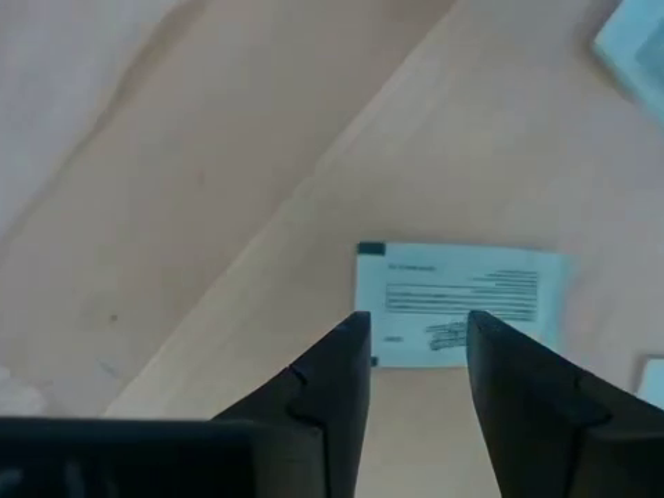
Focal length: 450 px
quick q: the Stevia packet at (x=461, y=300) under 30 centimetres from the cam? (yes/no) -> yes
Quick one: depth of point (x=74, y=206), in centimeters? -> 11.9
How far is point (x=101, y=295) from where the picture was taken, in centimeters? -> 12.1
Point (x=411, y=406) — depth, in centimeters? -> 12.6
